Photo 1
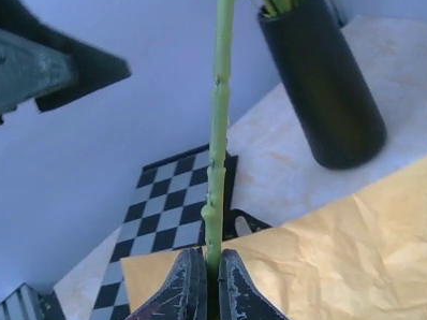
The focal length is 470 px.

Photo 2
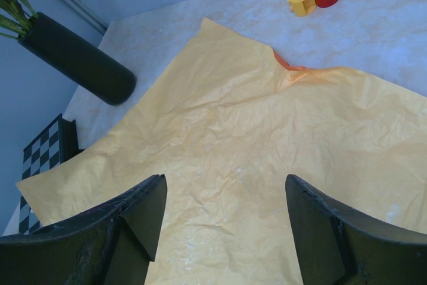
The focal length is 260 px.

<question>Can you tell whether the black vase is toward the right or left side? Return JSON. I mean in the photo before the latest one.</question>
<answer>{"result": "right"}</answer>
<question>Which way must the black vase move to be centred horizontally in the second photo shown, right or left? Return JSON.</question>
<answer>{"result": "right"}</answer>
